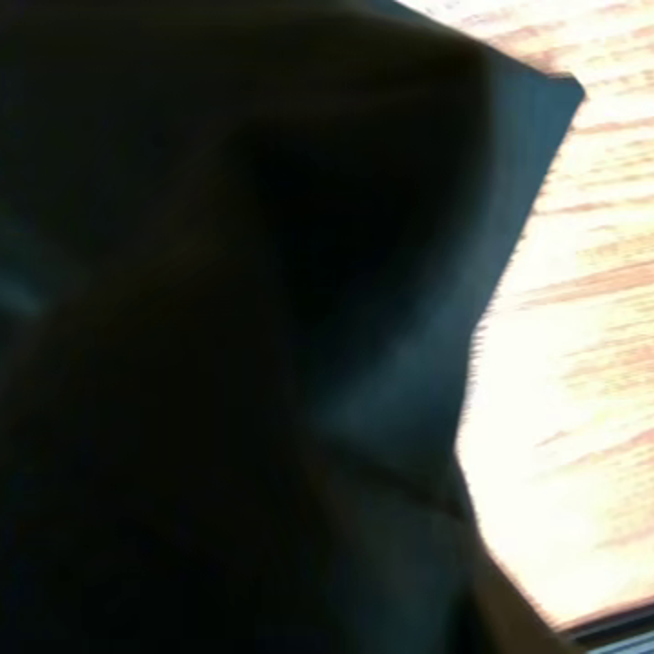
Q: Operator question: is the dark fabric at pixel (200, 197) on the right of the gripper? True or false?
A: False
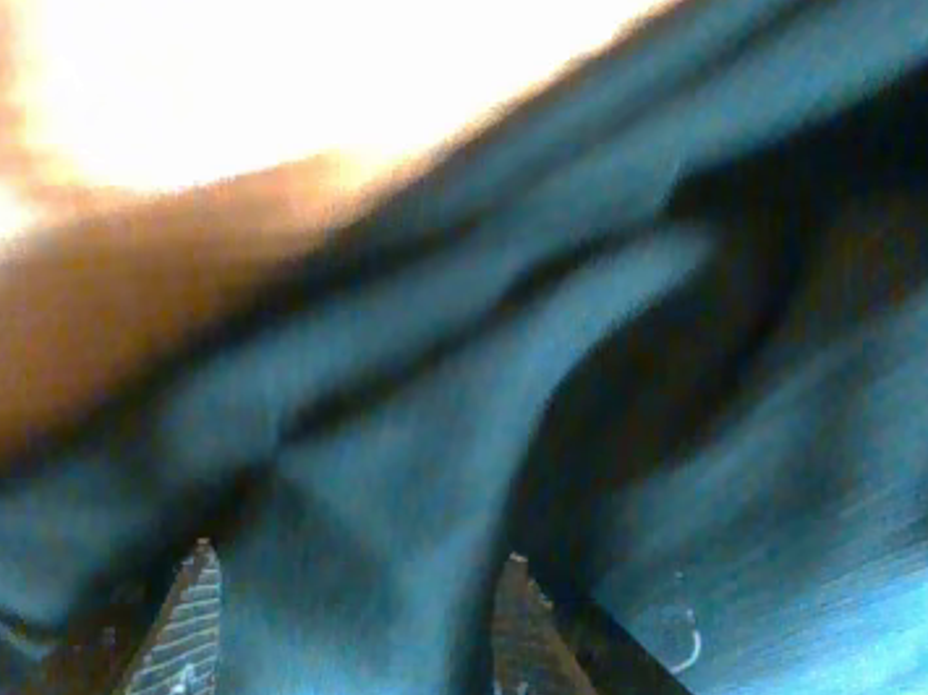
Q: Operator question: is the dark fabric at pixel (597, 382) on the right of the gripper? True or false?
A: True
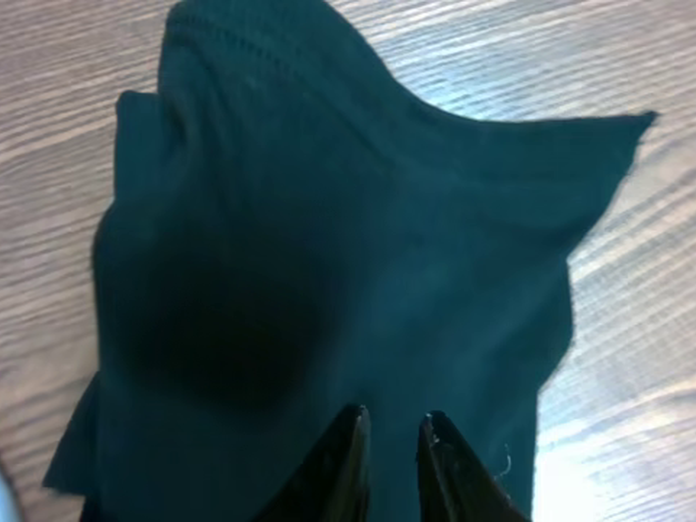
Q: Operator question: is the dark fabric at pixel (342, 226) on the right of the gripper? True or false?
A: False
